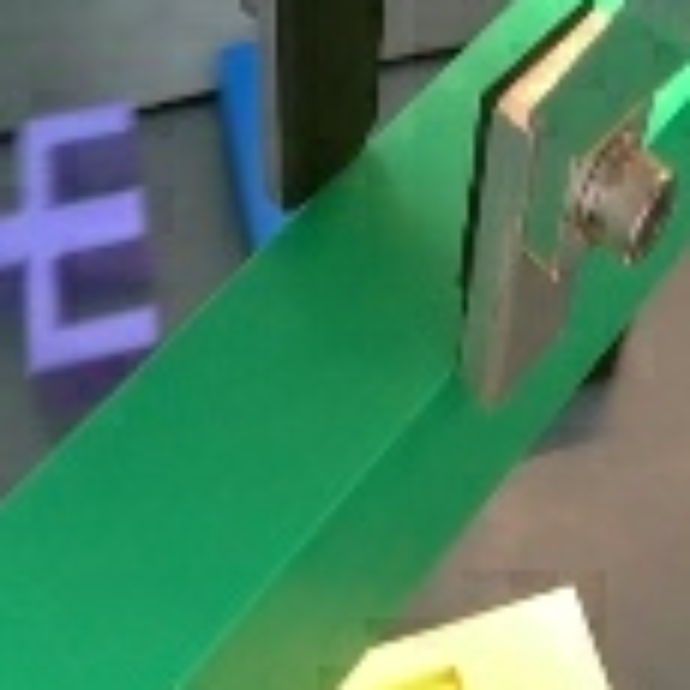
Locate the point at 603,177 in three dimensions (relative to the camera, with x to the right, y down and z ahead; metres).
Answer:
(0.035, -0.017, 0.129)

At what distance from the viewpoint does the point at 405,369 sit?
0.163m

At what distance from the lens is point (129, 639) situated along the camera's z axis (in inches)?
5.52

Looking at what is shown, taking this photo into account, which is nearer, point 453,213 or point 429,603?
point 453,213

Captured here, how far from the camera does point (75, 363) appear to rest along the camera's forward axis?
0.494 meters

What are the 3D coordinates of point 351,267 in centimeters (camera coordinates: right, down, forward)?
(0.1, -1.1, 17.6)

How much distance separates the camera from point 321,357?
16.6cm

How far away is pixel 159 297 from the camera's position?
0.557 meters

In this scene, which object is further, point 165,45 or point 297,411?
point 165,45

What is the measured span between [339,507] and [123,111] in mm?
478

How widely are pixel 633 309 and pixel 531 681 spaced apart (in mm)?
200

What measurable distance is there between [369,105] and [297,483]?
0.062 meters

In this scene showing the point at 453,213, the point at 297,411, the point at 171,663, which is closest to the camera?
the point at 171,663

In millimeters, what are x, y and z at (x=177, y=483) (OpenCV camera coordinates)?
(-28, 17, 154)

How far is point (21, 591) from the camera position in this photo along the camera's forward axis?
0.146 metres

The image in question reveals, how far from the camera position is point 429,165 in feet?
0.621

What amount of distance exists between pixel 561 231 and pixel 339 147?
0.207ft

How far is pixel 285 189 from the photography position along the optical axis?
0.181 metres

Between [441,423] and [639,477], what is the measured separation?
36.4 centimetres

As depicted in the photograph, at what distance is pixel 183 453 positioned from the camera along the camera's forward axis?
156 mm

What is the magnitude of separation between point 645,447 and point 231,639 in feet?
1.337

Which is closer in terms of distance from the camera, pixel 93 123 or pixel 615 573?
pixel 615 573

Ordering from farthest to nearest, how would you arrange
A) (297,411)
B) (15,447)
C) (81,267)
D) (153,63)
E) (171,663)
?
(153,63) > (81,267) > (15,447) > (297,411) > (171,663)
